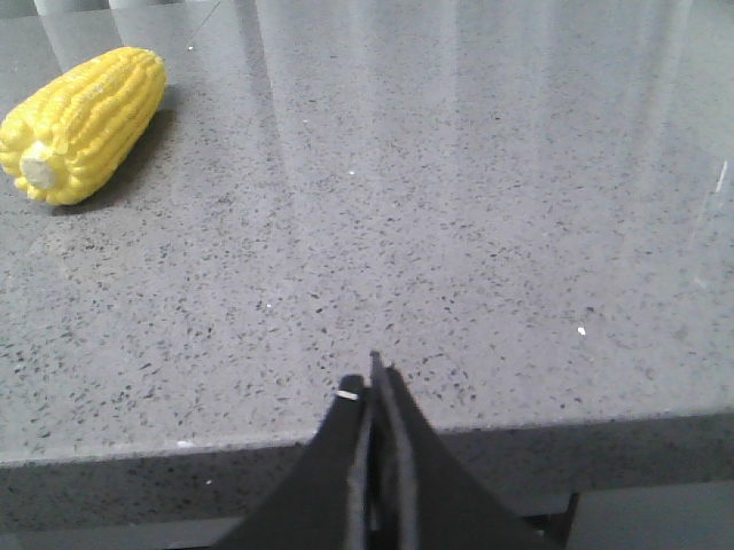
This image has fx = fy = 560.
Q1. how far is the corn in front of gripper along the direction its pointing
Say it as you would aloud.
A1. seventeen centimetres

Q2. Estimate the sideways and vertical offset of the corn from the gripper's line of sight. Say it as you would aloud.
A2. left fourteen centimetres, up three centimetres

